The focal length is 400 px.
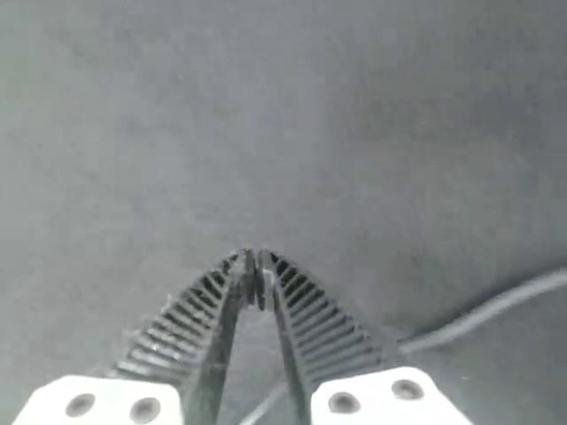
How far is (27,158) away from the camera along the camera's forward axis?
193 millimetres

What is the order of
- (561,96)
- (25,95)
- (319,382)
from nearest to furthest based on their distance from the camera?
(319,382)
(561,96)
(25,95)

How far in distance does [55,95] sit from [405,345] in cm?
19.1

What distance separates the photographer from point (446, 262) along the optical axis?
16.2 centimetres

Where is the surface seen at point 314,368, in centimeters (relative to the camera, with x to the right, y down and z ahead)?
(0.7, 3.4, 8.4)

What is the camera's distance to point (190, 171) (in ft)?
0.586

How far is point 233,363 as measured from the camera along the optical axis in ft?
0.615

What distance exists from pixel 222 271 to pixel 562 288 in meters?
0.131

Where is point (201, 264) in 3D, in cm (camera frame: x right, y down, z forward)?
(-3.5, 2.6, 18.4)

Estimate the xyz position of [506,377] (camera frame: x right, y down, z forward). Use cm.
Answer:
(9.2, 6.9, 16.3)

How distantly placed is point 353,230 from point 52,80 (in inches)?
5.96

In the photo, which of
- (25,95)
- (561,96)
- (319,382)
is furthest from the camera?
(25,95)

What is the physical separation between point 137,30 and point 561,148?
0.571 ft

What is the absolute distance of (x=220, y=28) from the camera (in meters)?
0.167

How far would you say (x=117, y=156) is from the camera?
18.4cm

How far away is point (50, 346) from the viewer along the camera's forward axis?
0.207 m

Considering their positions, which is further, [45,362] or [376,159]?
[45,362]

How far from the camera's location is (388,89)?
0.157 m

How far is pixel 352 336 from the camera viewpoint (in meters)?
0.091

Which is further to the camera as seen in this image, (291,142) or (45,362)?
(45,362)

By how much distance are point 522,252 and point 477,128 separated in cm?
5.1

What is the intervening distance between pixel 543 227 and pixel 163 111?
160 mm

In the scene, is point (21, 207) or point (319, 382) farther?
point (21, 207)
